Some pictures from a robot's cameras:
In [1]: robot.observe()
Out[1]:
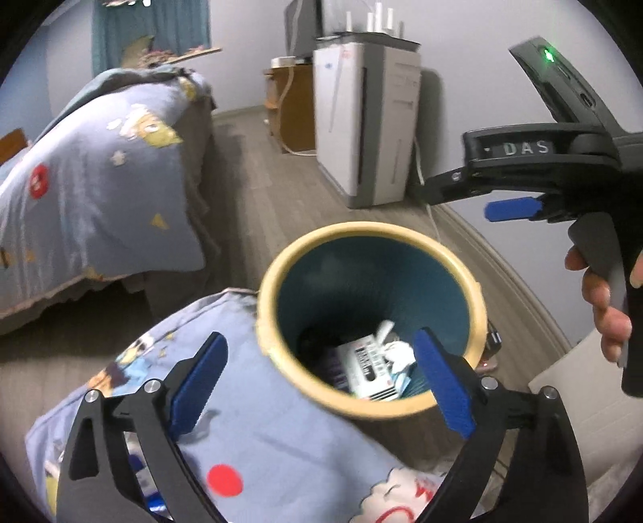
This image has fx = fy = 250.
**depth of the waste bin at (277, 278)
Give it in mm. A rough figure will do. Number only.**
281

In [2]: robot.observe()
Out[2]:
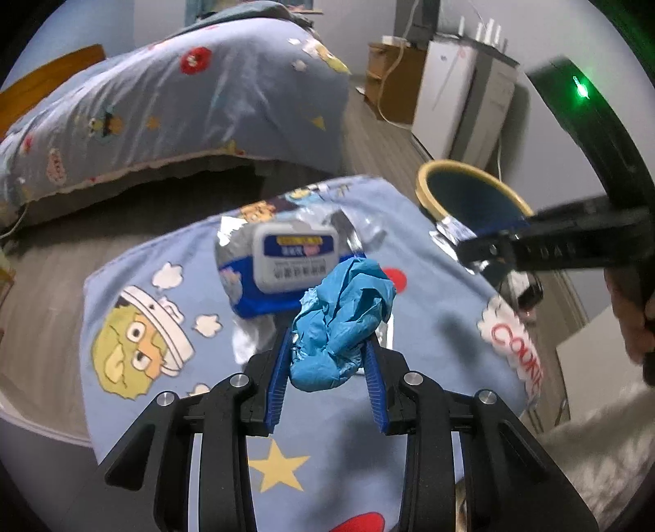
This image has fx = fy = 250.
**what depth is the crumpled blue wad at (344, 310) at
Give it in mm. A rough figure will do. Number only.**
109

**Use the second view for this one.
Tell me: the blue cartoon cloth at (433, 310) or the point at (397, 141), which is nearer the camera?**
blue cartoon cloth at (433, 310)

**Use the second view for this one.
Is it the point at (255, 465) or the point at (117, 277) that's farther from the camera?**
point at (117, 277)

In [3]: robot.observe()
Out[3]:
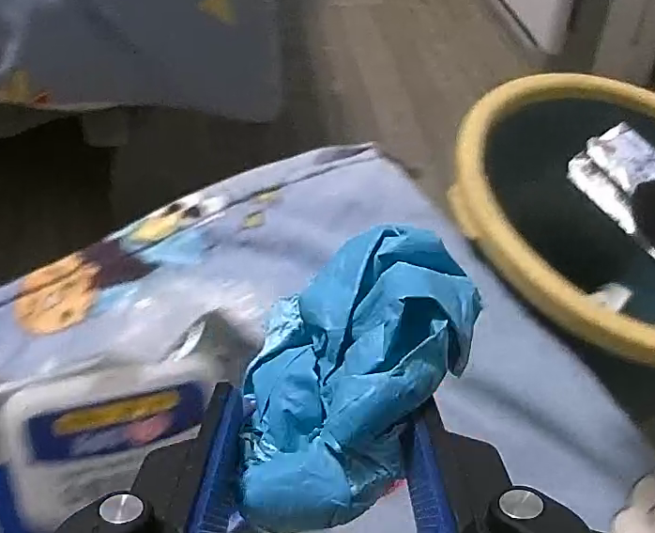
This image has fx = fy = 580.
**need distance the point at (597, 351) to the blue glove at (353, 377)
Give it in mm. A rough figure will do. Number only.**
240

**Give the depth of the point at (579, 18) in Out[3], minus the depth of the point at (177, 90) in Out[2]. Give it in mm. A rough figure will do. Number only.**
410

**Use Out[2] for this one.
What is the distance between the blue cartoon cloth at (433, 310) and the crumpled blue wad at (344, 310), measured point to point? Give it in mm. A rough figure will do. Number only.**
191

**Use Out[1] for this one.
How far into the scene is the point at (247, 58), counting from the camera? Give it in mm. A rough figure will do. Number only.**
1890

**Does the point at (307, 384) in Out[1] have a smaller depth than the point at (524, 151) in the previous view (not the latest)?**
yep

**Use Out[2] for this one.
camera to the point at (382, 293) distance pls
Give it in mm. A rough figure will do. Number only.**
115

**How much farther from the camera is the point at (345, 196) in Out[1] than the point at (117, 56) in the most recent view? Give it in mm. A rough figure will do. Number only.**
388

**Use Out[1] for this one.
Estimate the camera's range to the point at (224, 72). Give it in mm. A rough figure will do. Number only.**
1930

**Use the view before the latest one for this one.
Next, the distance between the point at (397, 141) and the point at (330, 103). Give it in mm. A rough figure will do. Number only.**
801

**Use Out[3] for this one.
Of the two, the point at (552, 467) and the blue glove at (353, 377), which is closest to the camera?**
blue glove at (353, 377)

